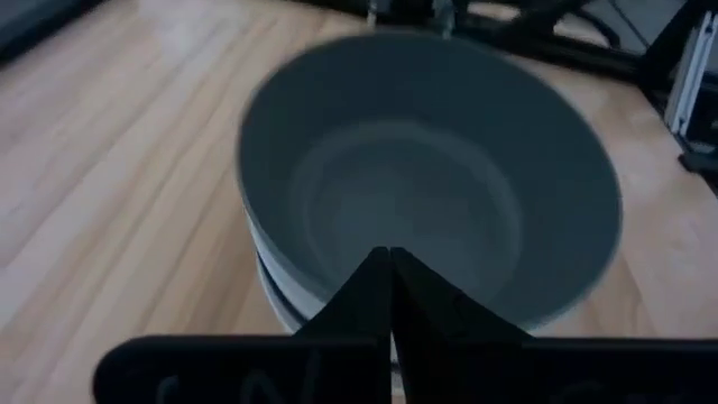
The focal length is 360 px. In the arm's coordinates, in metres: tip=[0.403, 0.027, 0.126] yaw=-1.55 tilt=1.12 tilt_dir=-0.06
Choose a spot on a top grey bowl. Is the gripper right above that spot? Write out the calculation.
Top grey bowl: pixel (426, 192)
Going straight down, the gripper lands at: (340, 401)
Gap right in the image: about 0.037 m
Gap up in the image: about 0.090 m
Image right, in the arm's axes = (cos(yaw), sin(yaw)) = (cos(-1.55), sin(-1.55)) = (0.021, -1.000)
Image up, in the arm's axes = (-sin(yaw), cos(yaw)) = (1.000, 0.021)
Move = gap right * image right + gap up * image up = 0.037 * (0.021, -1.000) + 0.090 * (1.000, 0.021) = (0.091, -0.035) m
Goal = tip + move = (0.403, 0.027) + (0.091, -0.035) = (0.494, -0.008) m
Distance to move = sqrt(0.091^2 + (-0.035)^2) = 0.097 m
Lined up (within 0.02 m)? 0.097 >= 0.02, so no
